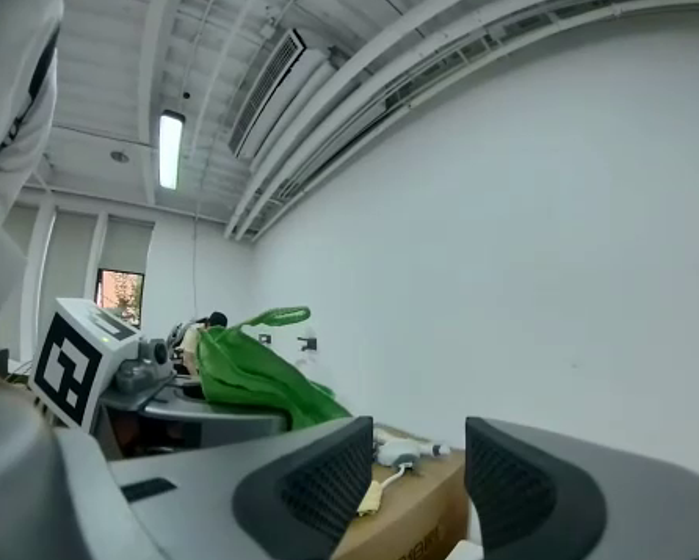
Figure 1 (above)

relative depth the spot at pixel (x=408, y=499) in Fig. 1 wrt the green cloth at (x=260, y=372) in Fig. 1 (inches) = 15
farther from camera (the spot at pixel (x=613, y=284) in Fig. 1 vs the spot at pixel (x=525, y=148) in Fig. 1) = spot at pixel (x=525, y=148) in Fig. 1
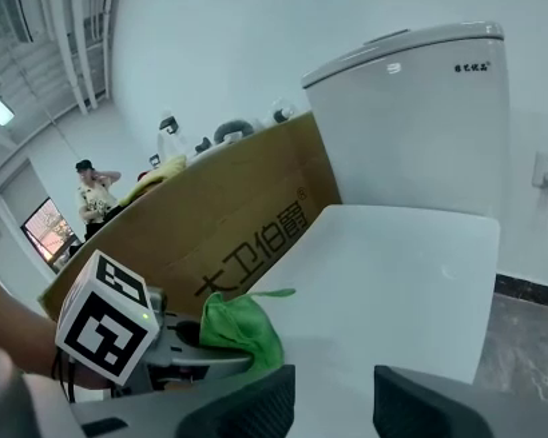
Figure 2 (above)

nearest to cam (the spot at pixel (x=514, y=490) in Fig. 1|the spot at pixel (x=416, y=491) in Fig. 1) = spot at pixel (x=514, y=490) in Fig. 1
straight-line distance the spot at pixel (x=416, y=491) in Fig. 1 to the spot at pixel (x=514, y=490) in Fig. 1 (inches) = 33
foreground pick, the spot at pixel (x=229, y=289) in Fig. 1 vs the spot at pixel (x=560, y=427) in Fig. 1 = spot at pixel (x=560, y=427) in Fig. 1
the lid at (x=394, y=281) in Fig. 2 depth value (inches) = 9
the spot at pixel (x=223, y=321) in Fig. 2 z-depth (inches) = 8
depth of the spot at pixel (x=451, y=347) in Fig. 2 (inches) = 5
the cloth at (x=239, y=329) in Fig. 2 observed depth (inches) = 8
